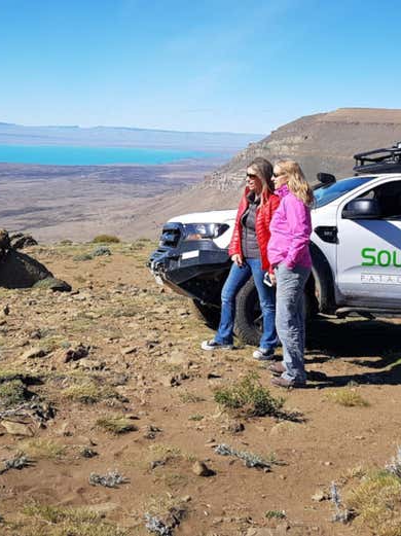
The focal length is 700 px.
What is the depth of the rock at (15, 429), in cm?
534.4
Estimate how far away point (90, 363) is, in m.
7.082
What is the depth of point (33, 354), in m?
7.266
